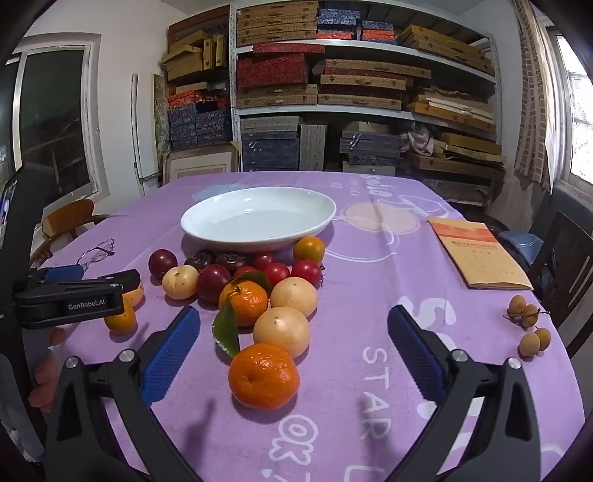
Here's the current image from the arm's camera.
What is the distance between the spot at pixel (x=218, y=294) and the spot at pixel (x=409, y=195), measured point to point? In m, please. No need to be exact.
0.56 metres
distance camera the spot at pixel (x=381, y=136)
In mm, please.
1282 millimetres
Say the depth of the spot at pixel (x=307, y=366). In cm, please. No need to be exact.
17 centimetres
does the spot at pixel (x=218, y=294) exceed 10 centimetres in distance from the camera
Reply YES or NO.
YES
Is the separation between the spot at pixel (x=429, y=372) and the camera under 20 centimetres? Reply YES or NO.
YES
